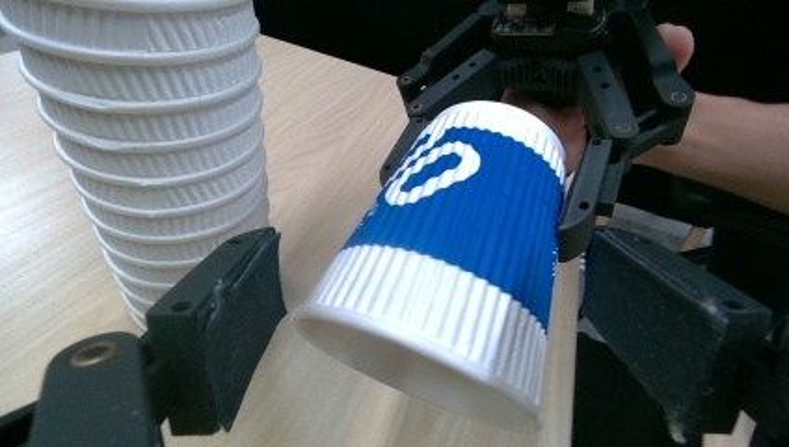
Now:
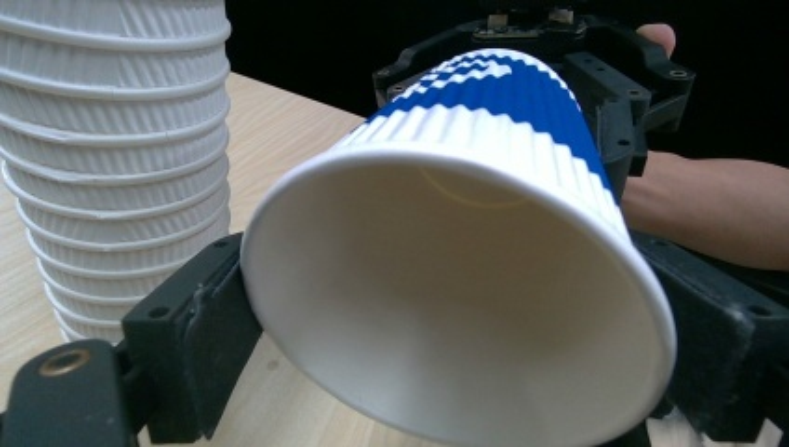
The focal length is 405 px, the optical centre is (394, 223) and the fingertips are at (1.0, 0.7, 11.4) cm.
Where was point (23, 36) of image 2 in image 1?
[54, 3]
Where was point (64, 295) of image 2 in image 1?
[118, 259]
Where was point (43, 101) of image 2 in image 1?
[81, 69]
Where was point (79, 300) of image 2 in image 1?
[132, 264]
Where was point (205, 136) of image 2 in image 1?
[238, 100]
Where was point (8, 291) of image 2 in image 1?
[75, 254]
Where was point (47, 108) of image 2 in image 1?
[85, 77]
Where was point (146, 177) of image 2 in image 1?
[182, 144]
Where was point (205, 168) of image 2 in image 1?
[240, 133]
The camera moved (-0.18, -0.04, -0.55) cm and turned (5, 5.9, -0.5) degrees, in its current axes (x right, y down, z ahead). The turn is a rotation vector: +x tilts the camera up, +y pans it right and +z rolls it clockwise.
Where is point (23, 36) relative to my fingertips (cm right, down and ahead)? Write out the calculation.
Match in image 1: (54, 3)
Lens distortion: small
With the camera's turn undone = (54, 3) rotated by (-5, -5.9, 0.5) degrees = (-4, 25)
Parallax in x = -4 − 23 = -27 px
Pixels from centre = -4 − 394 = -398 px
Depth = (focal length × move right − pixels from centre × move ahead) ÷ parallax = (405 × (-0.18) − (-398) × (-0.55)) ÷ (-27) = (-72.9 − 218.9) ÷ (-27) = -291.8 ÷ (-27) = 10.8 cm
Right of the camera = (x − centre x) × depth ÷ focal length = (23 − 394) × 10.8 ÷ 405 = -9.9 cm
Down from the camera = (y − centre y) × depth ÷ focal length = (36 − 223) × 10.8 ÷ 405 = -5.0 cm
From the fingertips = (right, down, depth) − fingertips = (-9.9, -5.0, 10.8) − (1.0, 0.7, 11.4) = (-10.9, -5.7, -0.6) cm
Between the fingers? no
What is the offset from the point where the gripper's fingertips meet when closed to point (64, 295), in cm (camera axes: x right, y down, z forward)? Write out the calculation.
Match in image 1: (118, 259)
Lens distortion: small
With the camera's turn undone = (118, 259) rotated by (-5, -5.9, 0.5) degrees = (48, 297)
Parallax in x = 48 − 64 = -16 px
Pixels from centre = 48 − 394 = -346 px
Depth = (focal length × move right − pixels from centre × move ahead) ÷ parallax = (405 × (-0.18) − (-346) × (-0.55)) ÷ (-16) = (-72.9 − 190.3) ÷ (-16) = -263.2 ÷ (-16) = 16.4 cm
Right of the camera = (x − centre x) × depth ÷ focal length = (64 − 394) × 16.4 ÷ 405 = -13.4 cm
Down from the camera = (y − centre y) × depth ÷ focal length = (295 − 223) × 16.4 ÷ 405 = 2.9 cm
From the fingertips = (right, down, depth) − fingertips = (-13.4, 2.9, 16.4) − (1.0, 0.7, 11.4) = (-14.4, 2.2, 5.0) cm
Between the fingers? no
